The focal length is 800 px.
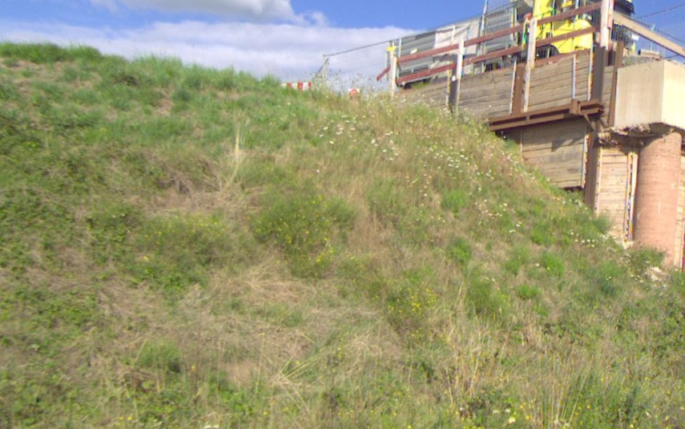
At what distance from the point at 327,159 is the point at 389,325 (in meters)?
4.46

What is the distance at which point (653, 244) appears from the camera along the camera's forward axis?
14711mm

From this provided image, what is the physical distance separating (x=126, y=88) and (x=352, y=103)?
552cm

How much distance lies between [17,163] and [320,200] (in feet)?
12.4

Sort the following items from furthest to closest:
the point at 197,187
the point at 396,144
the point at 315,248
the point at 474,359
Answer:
the point at 396,144 → the point at 197,187 → the point at 315,248 → the point at 474,359

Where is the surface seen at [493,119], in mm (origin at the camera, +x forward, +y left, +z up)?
(19237, -3705, 2228)

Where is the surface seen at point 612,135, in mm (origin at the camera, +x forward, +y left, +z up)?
(16415, -5737, 1630)

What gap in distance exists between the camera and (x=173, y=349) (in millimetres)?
7995

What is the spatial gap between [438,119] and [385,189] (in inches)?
258

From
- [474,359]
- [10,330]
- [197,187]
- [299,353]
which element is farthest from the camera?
[197,187]

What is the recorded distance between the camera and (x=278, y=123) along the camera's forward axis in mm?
14756

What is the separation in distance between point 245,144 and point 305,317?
16.0ft

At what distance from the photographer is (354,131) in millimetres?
15572

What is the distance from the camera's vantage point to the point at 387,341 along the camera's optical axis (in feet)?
30.7

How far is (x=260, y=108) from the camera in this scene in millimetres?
15309

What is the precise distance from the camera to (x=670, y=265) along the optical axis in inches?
612

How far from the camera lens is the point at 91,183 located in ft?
36.4

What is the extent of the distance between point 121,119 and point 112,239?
3.79 metres

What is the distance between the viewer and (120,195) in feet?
36.8

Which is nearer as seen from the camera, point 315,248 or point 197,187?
point 315,248

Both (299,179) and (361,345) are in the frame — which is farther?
(299,179)

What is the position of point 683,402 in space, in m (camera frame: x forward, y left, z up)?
(7.31, -3.34, -1.76)
